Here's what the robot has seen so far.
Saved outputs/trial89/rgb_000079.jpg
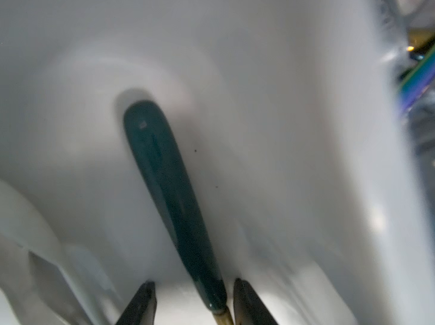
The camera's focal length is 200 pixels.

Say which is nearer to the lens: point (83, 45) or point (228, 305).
point (83, 45)
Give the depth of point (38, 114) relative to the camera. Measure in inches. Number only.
2.6
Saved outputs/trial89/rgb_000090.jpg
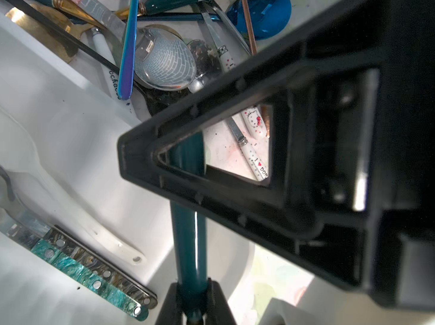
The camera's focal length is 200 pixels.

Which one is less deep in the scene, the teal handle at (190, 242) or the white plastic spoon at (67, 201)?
teal handle
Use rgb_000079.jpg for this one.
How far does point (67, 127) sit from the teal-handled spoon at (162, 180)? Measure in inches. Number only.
1.5
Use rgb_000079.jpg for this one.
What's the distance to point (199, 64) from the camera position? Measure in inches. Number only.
2.7
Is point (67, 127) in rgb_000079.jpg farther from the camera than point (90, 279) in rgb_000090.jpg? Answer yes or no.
no
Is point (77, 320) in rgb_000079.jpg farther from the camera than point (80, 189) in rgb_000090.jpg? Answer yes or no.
no
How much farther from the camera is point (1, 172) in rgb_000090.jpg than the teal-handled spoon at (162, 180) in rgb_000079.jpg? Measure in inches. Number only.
2.5
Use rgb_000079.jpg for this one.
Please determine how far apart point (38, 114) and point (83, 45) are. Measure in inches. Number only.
1.1
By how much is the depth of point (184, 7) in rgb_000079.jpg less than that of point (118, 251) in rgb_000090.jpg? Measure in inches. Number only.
3.9
